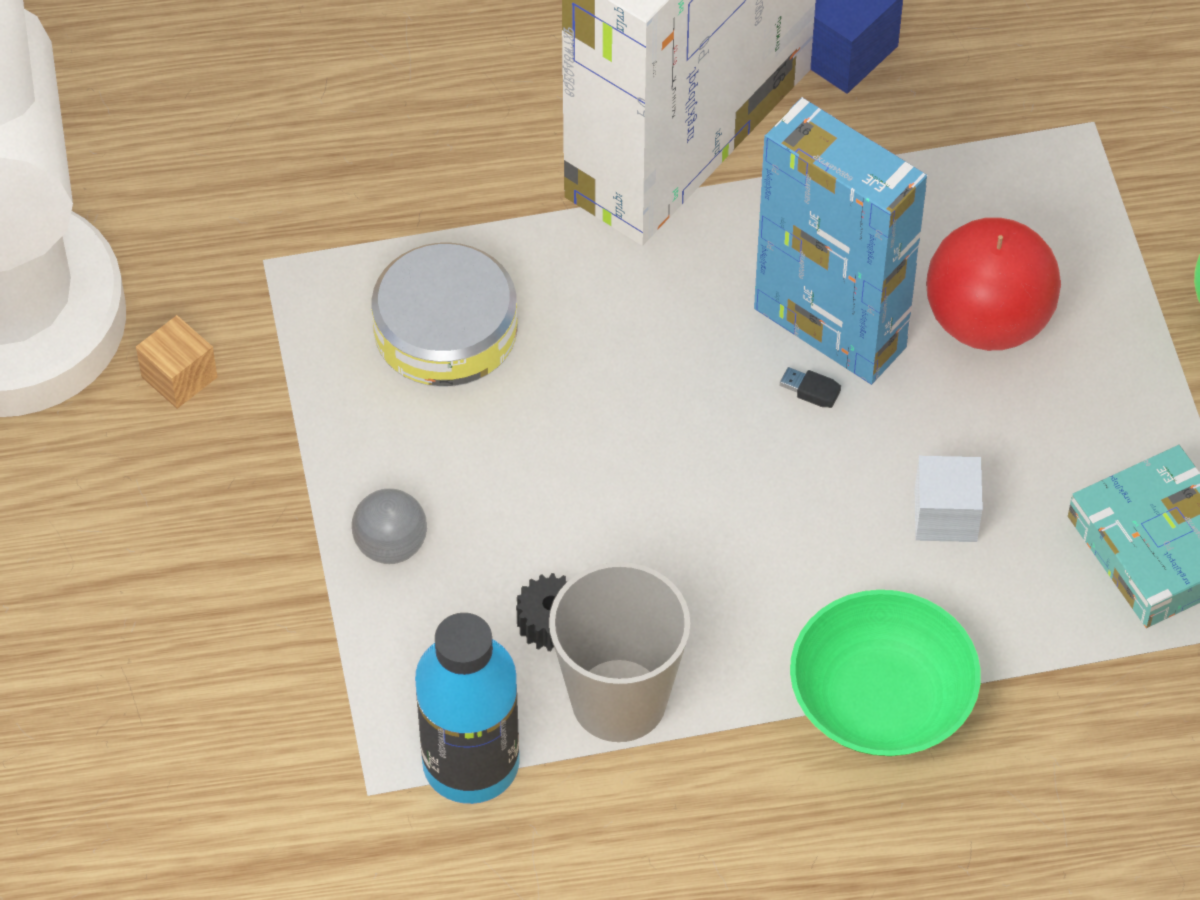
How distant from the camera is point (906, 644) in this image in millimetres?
2067

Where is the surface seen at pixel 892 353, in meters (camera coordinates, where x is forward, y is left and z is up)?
(2.170, -0.171, 0.057)

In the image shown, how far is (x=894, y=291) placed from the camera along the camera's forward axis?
211.0 cm

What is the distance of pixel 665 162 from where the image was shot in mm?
2185

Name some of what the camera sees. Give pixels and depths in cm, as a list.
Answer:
- block (948, 498): 208.7 cm
- ball (389, 526): 207.2 cm

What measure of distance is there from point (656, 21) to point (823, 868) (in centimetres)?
47.7

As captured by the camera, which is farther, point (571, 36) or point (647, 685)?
point (571, 36)

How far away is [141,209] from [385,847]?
460mm

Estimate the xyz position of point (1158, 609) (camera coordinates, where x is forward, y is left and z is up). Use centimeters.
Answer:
(206.8, -31.2, -8.9)

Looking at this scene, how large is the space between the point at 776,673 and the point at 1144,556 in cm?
21.7

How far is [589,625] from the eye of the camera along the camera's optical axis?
2.034 metres

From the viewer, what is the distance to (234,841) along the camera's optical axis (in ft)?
6.591

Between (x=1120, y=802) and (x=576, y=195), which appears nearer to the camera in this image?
(x=1120, y=802)

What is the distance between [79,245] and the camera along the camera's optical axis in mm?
2184

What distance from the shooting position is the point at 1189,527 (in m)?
2.087

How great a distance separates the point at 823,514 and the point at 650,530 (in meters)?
0.100

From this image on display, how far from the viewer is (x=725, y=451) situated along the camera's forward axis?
2146mm
